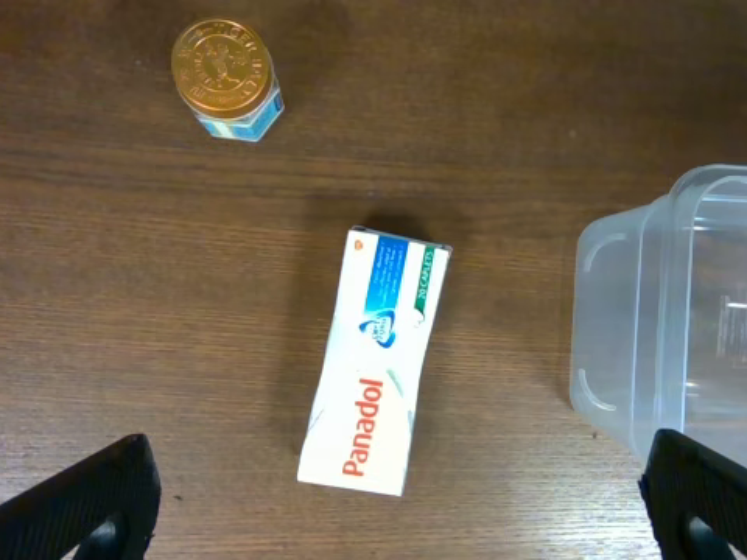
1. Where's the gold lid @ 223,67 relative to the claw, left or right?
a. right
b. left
b.
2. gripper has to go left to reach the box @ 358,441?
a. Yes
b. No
a.
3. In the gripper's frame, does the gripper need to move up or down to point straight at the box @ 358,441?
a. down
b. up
a.
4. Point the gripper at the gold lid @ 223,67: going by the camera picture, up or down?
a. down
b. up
b.
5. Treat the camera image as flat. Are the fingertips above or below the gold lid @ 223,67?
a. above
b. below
b.
